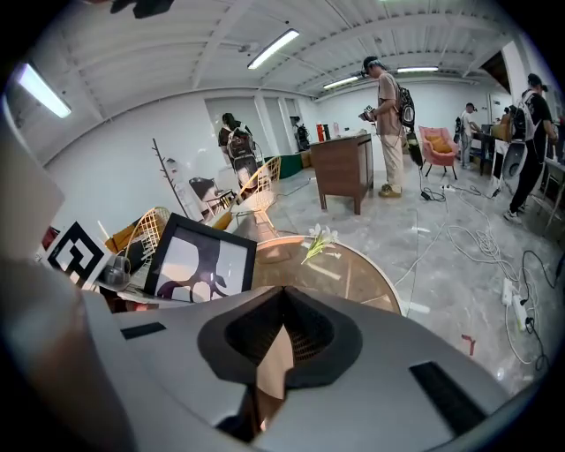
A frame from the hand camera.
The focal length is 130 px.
1. How far from the camera would you say pixel (274, 208) is? Roughly is fine. Reply in plain English.
Maybe 6 ft.
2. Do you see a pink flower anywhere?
No
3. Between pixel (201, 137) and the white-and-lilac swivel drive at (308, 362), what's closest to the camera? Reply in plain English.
The camera can't see the white-and-lilac swivel drive from here.
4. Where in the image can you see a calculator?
I can't tell, because I don't see any calculator.
5. Quick one: depth of pixel (203, 181)? Roughly is fine. Reply in plain English.
Roughly 5 ft from the viewpoint.
